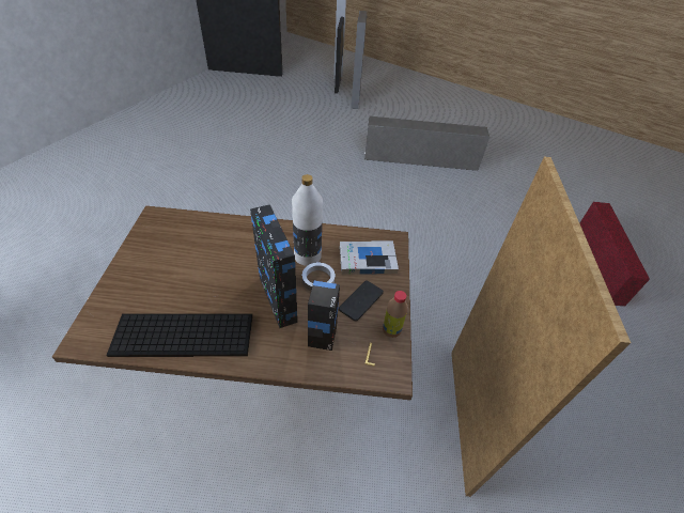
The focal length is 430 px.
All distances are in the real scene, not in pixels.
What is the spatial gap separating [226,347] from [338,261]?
1.470ft

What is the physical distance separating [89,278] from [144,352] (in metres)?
1.410

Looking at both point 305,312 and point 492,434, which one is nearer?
point 305,312

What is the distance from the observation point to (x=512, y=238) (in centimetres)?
141.9

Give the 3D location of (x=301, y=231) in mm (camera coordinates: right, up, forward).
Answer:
(-117, 74, 1246)

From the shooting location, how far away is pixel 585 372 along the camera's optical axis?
3.024 feet

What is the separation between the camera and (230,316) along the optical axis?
118.8 centimetres

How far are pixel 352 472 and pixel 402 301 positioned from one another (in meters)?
0.937

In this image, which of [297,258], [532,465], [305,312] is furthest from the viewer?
[532,465]

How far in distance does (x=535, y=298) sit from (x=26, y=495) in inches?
74.52

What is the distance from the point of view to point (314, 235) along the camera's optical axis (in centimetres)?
126.5

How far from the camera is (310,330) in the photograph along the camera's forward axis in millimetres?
1096

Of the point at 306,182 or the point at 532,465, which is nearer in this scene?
the point at 306,182

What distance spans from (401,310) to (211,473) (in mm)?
1094

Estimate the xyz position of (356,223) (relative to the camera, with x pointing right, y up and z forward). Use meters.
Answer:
(0.089, 0.202, 2.640)

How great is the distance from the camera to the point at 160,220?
1.458m

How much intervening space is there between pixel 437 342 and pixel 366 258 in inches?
36.58

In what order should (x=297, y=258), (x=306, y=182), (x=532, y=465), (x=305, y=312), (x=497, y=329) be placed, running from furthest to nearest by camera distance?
(x=532, y=465) → (x=497, y=329) → (x=297, y=258) → (x=305, y=312) → (x=306, y=182)

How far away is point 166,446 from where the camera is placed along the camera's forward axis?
1.696 m

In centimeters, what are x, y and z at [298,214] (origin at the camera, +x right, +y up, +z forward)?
(-12.2, 11.9, 120.3)

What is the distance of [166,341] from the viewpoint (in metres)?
1.125

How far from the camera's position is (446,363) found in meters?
2.013

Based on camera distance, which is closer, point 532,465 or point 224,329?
point 224,329
